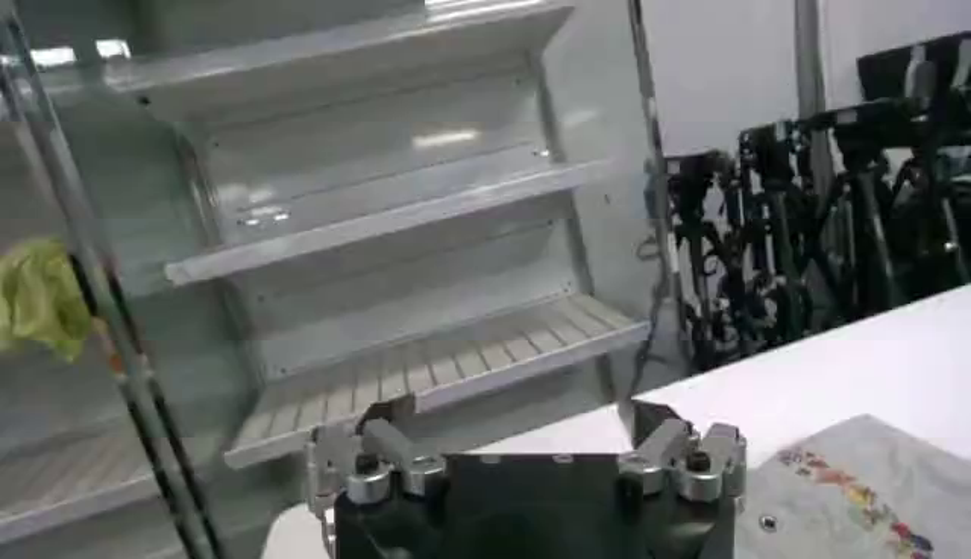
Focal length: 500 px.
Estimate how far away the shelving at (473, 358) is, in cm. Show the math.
Real span ≈ 88.0 cm
Endpoints: (241, 428), (619, 314)
Span in pixels = √((619 - 241)² + (428 - 314)²) = 395 px
Distance = focal length · real span / span in pixels = 500 · 88.0 / 395 = 111.4 cm
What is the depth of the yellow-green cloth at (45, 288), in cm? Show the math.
Real span ≈ 17.4 cm
Endpoints: (45, 239), (45, 344)
Span in pixels = 344 - 239 = 105 px
Distance = focal length · real span / span in pixels = 500 · 17.4 / 105 = 82.9 cm
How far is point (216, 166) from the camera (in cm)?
121.3
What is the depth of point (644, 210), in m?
1.005
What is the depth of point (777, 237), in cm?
131.7
